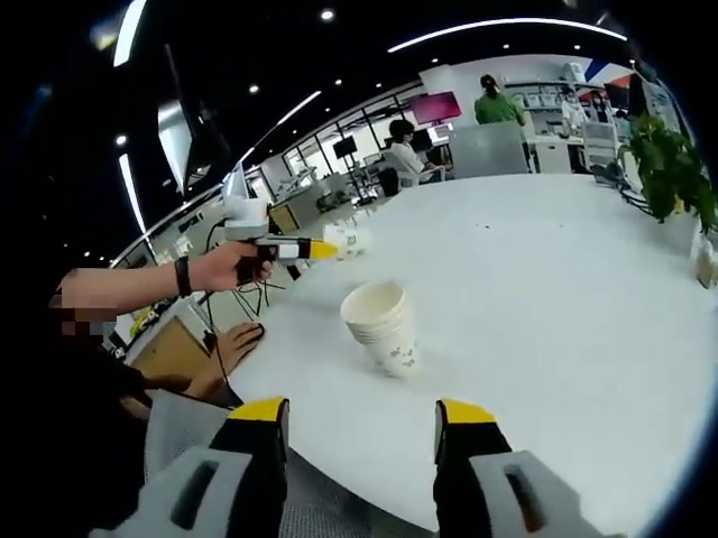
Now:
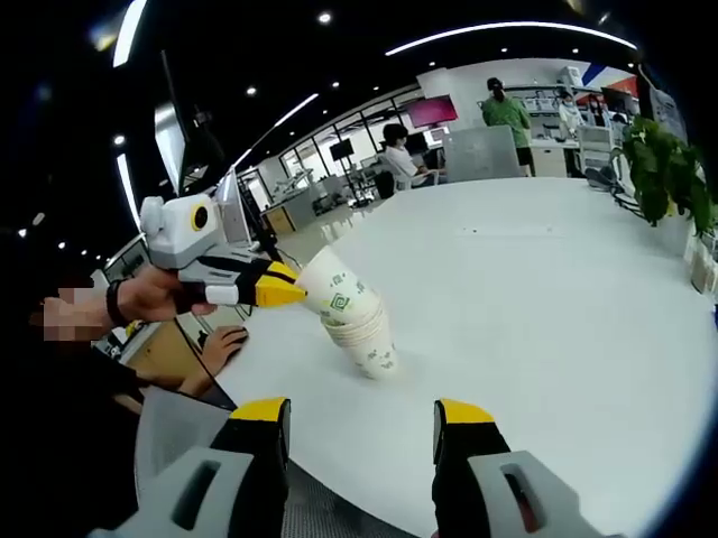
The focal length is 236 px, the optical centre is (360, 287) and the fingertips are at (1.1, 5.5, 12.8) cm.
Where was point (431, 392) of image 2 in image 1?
[442, 392]
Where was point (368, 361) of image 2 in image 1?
[390, 359]
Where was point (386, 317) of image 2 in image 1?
[410, 314]
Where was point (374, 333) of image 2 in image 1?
[397, 330]
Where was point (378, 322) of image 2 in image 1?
[402, 319]
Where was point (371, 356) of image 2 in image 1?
[394, 354]
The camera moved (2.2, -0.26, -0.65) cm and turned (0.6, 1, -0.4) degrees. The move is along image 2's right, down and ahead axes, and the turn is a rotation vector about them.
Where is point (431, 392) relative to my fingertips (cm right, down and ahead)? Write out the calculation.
In image 1: (442, 392)
Lens distortion: too large to triangulate
Depth: about 25.1 cm
Right of the camera: about 8.3 cm
Down from the camera: about 12.5 cm
From the fingertips = (right, down, depth) - fingertips = (8.3, 12.5, 25.1) - (1.1, 5.5, 12.8) = (7.2, 7.0, 12.3) cm
Between the fingers? no
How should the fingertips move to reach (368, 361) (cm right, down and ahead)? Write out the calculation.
In image 1: (390, 359)
Lens distortion: too large to triangulate
Depth: about 27.6 cm
Right of the camera: about 0.9 cm
Down from the camera: about 9.0 cm
From the fingertips = (right, down, depth) - fingertips = (0.9, 9.0, 27.6) - (1.1, 5.5, 12.8) = (-0.2, 3.5, 14.8) cm
Between the fingers? no
